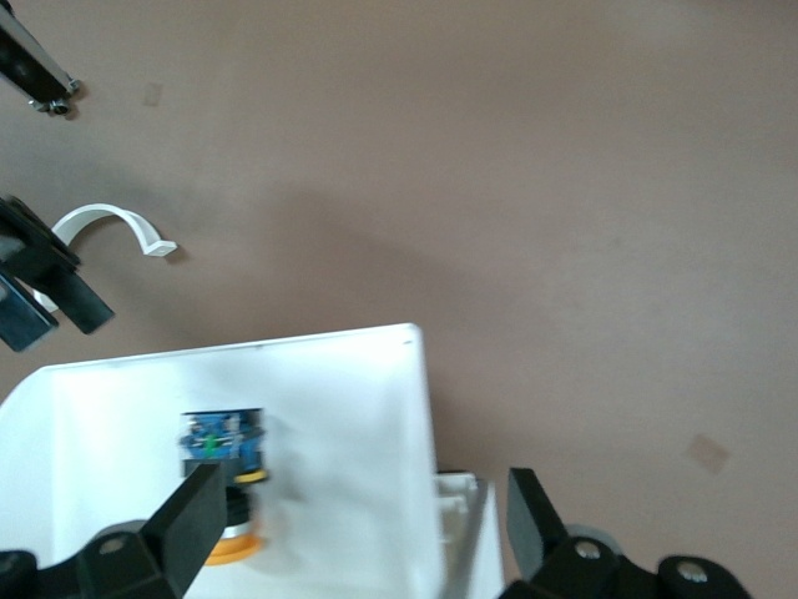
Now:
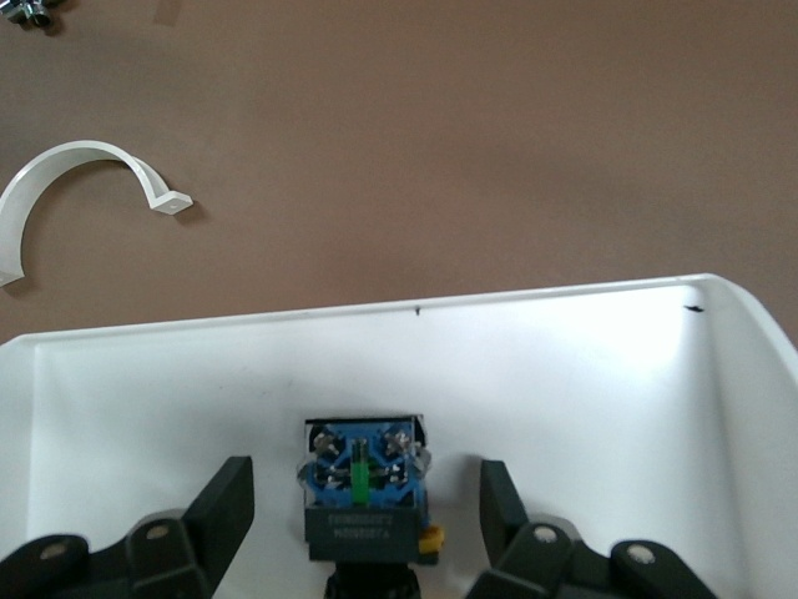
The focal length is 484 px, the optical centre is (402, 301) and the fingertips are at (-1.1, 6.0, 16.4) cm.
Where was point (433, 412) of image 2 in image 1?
[270, 405]
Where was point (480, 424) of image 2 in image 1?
[293, 412]
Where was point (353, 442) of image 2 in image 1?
[207, 424]
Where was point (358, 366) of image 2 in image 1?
[231, 383]
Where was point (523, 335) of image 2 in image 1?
[318, 364]
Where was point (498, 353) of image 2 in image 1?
[305, 375]
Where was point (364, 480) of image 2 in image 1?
[211, 444]
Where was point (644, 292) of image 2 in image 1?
[381, 333]
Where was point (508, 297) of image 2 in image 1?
[307, 338]
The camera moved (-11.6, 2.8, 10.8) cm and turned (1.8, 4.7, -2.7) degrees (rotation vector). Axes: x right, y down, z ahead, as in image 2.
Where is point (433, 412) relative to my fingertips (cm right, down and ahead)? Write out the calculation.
Same point in image 1: (270, 405)
Lens distortion: small
Corrected for the turn = (270, 405) rotated by (-1.8, -4.7, 2.7) degrees = (220, 417)
Shift in x = 220 - 433 = -213 px
Pixels from centre = 220 - 402 = -182 px
Depth = (focal length × move right - pixels from centre × move ahead) / shift = (484 × (-11.6) - (-182) × 10.8) / (-213) = (-5614.4 - (-1965.6)) / (-213) = -3648.8 / (-213) = 17.1 cm
Right of the camera = (x - centre x) × depth / focal length = (433 - 402) × 17.1 / 484 = 1.1 cm
Down from the camera = (y - centre y) × depth / focal length = (412 - 301) × 17.1 / 484 = 3.9 cm
Offset = (right, down, depth) - fingertips = (1.1, 3.9, 17.1) - (-1.1, 6.0, 16.4) = (2.2, -2.1, 0.7) cm
Would the fingertips close on that exact spot? no
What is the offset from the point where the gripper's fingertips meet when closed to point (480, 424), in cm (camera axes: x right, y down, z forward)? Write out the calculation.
Same point in image 1: (293, 412)
Lens distortion: small
Corrected for the turn = (293, 412) rotated by (-1.8, -4.7, 2.7) degrees = (244, 424)
Shift in x = 244 - 480 = -236 px
Pixels from centre = 244 - 402 = -158 px
Depth = (focal length × move right - pixels from centre × move ahead) / shift = (484 × (-11.6) - (-158) × 10.8) / (-236) = (-5614.4 - (-1706.4)) / (-236) = -3908 / (-236) = 16.6 cm
Right of the camera = (x - centre x) × depth / focal length = (480 - 402) × 16.6 / 484 = 2.7 cm
Down from the camera = (y - centre y) × depth / focal length = (424 - 301) × 16.6 / 484 = 4.2 cm
Offset = (right, down, depth) - fingertips = (2.7, 4.2, 16.6) - (-1.1, 6.0, 16.4) = (3.8, -1.8, 0.2) cm
Would the fingertips close on that exact spot? maybe
